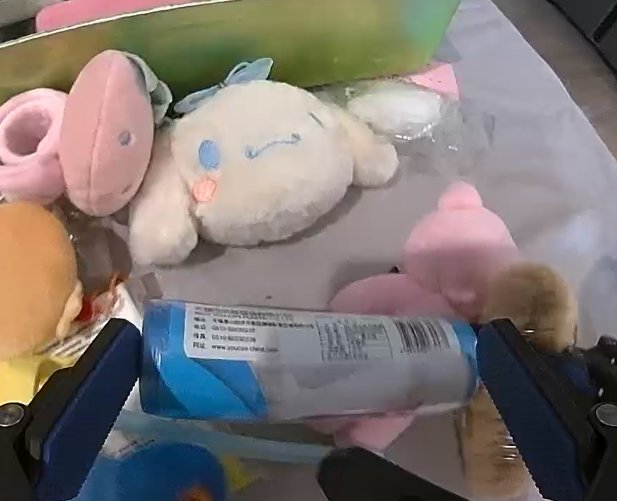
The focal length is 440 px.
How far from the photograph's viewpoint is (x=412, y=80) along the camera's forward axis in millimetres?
275

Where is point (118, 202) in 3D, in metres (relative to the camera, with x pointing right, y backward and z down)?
(-0.076, -0.164, -0.018)

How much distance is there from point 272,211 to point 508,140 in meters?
0.191

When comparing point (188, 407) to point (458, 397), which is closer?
point (188, 407)

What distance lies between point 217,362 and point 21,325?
0.260ft

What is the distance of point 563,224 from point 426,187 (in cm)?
10.7

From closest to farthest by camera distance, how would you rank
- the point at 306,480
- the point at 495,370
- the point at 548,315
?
the point at 495,370 → the point at 548,315 → the point at 306,480

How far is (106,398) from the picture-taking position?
3.47 inches

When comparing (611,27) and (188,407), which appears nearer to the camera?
(188,407)

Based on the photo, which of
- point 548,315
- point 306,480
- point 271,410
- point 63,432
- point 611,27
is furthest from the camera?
point 611,27

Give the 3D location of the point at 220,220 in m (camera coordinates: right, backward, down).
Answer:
(-0.036, -0.177, -0.012)

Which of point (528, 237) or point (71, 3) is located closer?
point (71, 3)

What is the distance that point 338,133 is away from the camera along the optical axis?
0.660 ft

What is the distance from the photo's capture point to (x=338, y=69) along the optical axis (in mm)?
240

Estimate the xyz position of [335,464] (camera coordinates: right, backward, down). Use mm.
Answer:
(6, -87, 46)

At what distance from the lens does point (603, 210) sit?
27.4 cm

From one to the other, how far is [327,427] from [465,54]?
286 mm

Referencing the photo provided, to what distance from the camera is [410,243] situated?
0.176 meters

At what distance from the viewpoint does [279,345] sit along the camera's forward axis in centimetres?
11.9

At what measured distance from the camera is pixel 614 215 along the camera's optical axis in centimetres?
27.5

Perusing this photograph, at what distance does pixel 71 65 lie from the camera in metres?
0.156

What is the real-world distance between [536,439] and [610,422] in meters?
0.017
